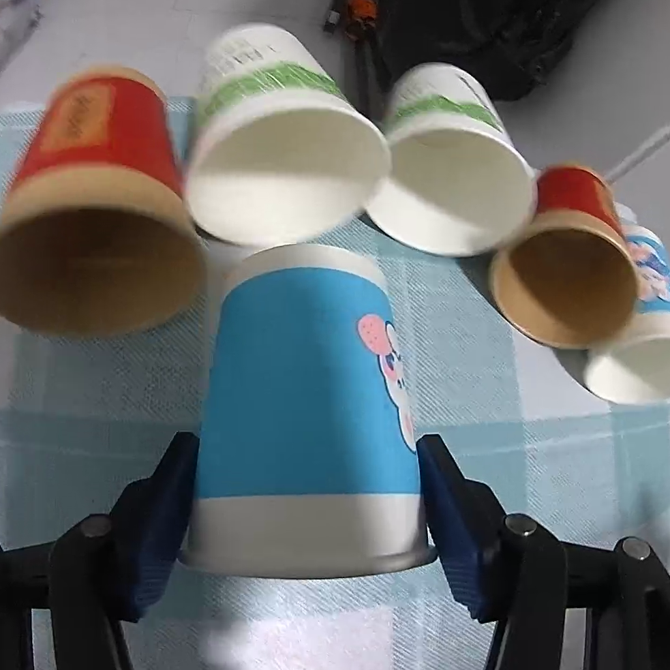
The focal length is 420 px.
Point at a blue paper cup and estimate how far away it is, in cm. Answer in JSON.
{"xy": [309, 483], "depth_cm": 8.2}
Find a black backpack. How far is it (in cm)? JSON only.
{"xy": [471, 16], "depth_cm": 30.4}
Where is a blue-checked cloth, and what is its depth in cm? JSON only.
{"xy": [28, 431], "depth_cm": 12.4}
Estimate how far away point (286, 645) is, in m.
0.124
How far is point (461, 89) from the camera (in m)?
0.153
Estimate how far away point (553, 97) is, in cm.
36.5
